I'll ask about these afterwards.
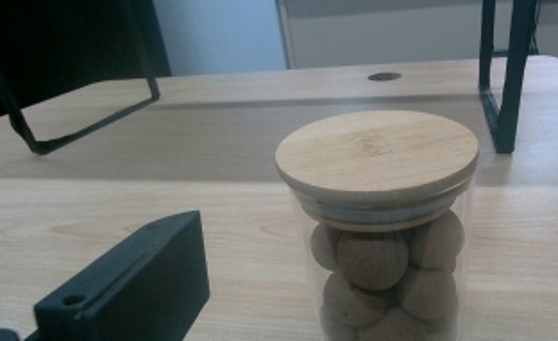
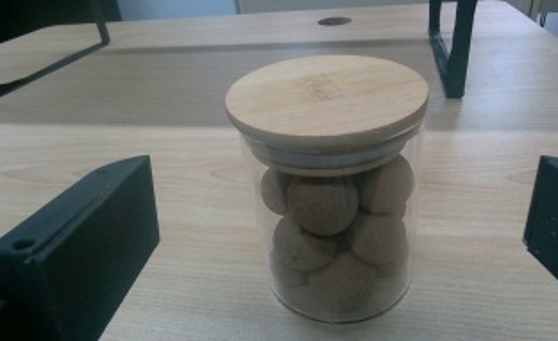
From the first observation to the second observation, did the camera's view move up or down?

down

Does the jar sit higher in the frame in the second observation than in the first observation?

yes

